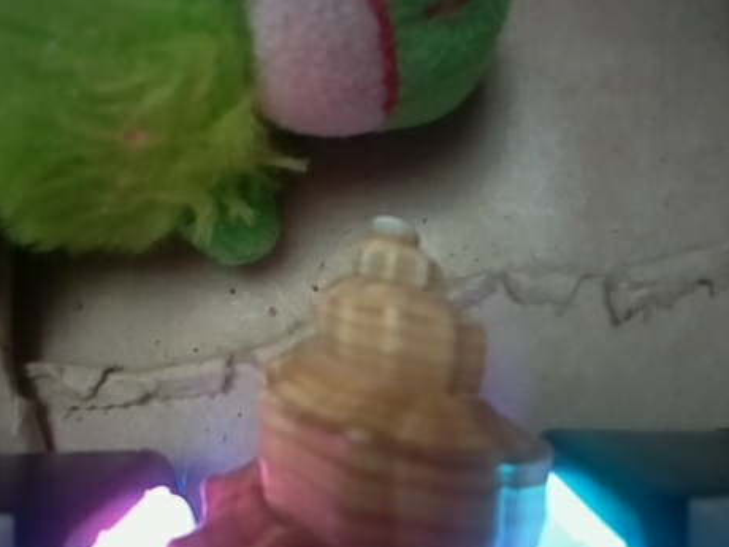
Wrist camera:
Operator: Range to the surface at [27, 267]?
[A] 4.0 centimetres
[B] 6.6 centimetres
Robot: [B] 6.6 centimetres
Operator: Tell me the distance from the viewpoint to the surface at [698, 16].
[A] 15.1 centimetres
[B] 32.9 centimetres
[C] 6.9 centimetres
Robot: [C] 6.9 centimetres
Operator: Say the depth of the surface at [171, 417].
[A] 6.3 centimetres
[B] 4.3 centimetres
Robot: [A] 6.3 centimetres
Operator: Please compute the straight-line distance between the surface at [61, 111] and the surface at [698, 16].
[A] 40.3 centimetres
[B] 7.7 centimetres
[C] 13.4 centimetres
[D] 23.3 centimetres
Robot: [B] 7.7 centimetres
Operator: what's the real distance the surface at [27, 267] to the surface at [171, 417]
[A] 2.8 centimetres
[B] 4.8 centimetres
[C] 1.7 centimetres
[D] 1.0 centimetres
Robot: [A] 2.8 centimetres
Operator: how far away is the surface at [558, 102] from the camera in this shot
[A] 1.7 centimetres
[B] 2.7 centimetres
[C] 4.3 centimetres
[D] 6.9 centimetres
Robot: [D] 6.9 centimetres
